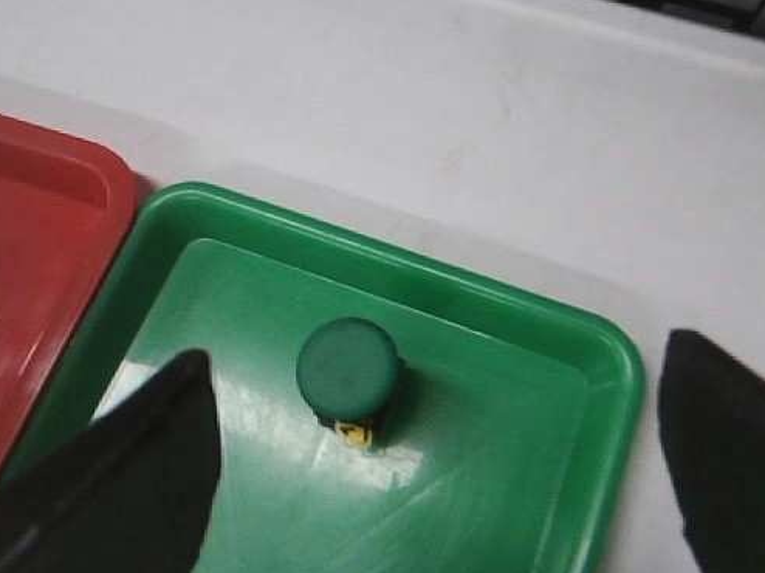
Identify which of the green tray at (491, 479) and the red tray at (37, 200) is closer to the gripper's fingertips. Answer: green tray
I need the red tray at (37, 200) at the green button. Do I move it left or right in the picture? Answer: right
Assuming the green button stays put, should the red tray at (37, 200) be carried down or up in the picture to reach it? Answer: down
If the gripper travels 8 centimeters the way it's pointing, do its fingertips pass the point level with the green button? Return a boolean. Answer: False
